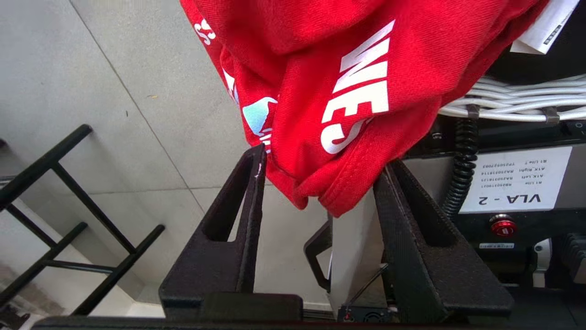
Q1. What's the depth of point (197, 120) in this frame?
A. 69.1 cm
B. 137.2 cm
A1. A. 69.1 cm

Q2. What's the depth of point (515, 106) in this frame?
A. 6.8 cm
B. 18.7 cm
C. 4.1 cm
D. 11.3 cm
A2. B. 18.7 cm

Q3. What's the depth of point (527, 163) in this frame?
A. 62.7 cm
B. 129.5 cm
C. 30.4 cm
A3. C. 30.4 cm

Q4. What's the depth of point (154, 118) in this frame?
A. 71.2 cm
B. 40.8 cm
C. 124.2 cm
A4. A. 71.2 cm

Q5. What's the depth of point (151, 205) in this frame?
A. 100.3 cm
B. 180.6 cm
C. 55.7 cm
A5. A. 100.3 cm

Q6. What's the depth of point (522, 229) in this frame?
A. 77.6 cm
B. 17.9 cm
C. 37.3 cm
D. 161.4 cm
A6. C. 37.3 cm

